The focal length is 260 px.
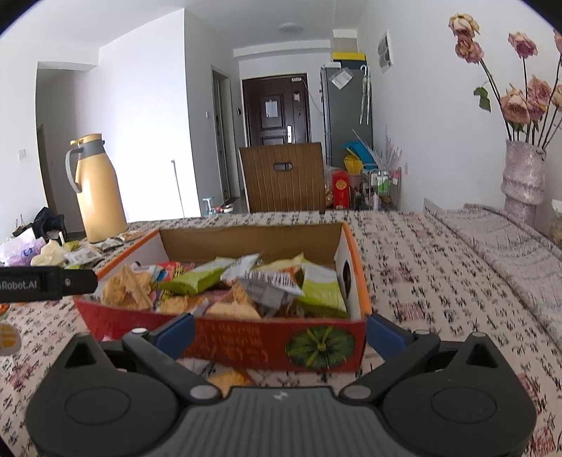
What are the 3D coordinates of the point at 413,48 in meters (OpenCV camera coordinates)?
(0.817, -1.280, 1.095)

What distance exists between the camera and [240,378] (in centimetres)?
20.3

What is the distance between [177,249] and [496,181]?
1014 mm

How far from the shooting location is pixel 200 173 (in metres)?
2.81

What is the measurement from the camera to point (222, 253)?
436mm

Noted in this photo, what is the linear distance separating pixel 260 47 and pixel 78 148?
4.31 meters

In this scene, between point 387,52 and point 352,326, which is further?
point 387,52

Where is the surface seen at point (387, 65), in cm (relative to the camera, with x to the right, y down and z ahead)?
(88.8, -158.5, 165.0)

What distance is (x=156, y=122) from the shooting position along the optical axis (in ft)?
7.90

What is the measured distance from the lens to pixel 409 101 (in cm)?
141.0

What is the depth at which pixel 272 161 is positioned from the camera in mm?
1159

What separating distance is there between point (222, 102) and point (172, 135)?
1499mm

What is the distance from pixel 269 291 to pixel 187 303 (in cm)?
10.7

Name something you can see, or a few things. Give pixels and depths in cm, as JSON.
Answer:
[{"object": "wooden chair", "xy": [285, 179], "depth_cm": 118.0}]

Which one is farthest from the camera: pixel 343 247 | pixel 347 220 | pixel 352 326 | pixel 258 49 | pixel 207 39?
pixel 258 49

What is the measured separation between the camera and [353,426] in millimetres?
44

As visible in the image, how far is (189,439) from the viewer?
3.9 centimetres

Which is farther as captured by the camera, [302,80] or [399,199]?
[302,80]
